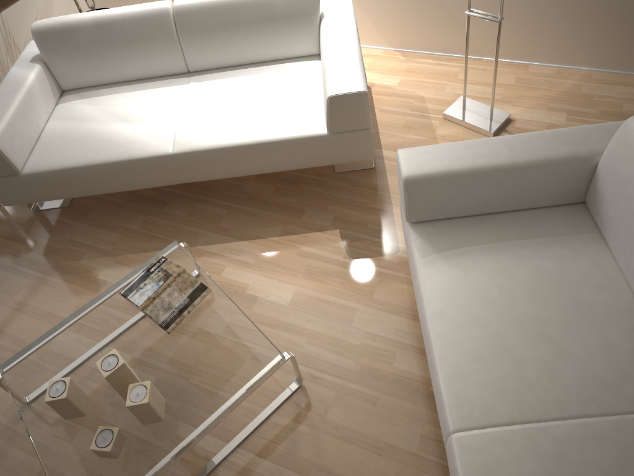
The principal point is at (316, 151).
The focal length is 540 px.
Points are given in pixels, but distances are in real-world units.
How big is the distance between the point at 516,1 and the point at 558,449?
224 centimetres

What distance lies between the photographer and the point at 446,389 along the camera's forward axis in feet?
4.83

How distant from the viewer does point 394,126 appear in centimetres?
287

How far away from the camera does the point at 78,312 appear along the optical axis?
199cm

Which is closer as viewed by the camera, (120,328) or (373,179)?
(120,328)

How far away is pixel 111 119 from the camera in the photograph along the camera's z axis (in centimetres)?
259

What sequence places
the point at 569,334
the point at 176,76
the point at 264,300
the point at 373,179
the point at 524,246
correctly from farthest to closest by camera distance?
the point at 176,76
the point at 373,179
the point at 264,300
the point at 524,246
the point at 569,334

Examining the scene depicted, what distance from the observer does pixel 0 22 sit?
363cm

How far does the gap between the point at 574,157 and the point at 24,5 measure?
365 centimetres

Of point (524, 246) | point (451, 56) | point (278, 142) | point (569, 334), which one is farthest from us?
point (451, 56)

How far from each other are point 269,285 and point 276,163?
0.53m

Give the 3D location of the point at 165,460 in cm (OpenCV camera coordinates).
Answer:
(-44, 89, 157)

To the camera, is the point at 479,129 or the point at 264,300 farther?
the point at 479,129

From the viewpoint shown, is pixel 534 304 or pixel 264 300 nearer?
pixel 534 304

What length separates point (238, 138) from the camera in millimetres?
2376

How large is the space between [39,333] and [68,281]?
25 centimetres

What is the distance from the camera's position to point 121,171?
95.5 inches

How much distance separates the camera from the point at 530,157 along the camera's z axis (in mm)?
1781

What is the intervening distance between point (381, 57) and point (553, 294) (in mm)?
2049

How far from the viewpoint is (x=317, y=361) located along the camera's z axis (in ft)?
6.51

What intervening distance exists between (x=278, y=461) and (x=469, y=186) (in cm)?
109

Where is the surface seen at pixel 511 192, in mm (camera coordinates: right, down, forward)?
(653, 138, 1818)

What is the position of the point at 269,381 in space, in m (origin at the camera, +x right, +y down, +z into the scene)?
(-0.17, 0.83, 1.95)
